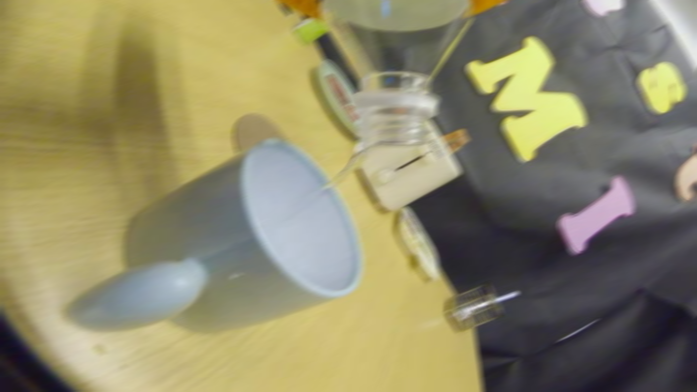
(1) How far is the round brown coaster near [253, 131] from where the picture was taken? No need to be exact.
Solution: 294 mm
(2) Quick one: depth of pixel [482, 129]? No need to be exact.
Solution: 752 mm
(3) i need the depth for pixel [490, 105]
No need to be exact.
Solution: 737 mm
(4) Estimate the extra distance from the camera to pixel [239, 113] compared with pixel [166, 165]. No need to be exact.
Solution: 109 mm
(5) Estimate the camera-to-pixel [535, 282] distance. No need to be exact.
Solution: 773 mm
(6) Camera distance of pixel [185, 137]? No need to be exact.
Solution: 198 mm
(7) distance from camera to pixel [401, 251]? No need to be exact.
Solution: 532 mm
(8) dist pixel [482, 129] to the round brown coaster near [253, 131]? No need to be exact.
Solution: 668 mm
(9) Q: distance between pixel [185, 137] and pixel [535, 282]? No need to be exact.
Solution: 969 mm
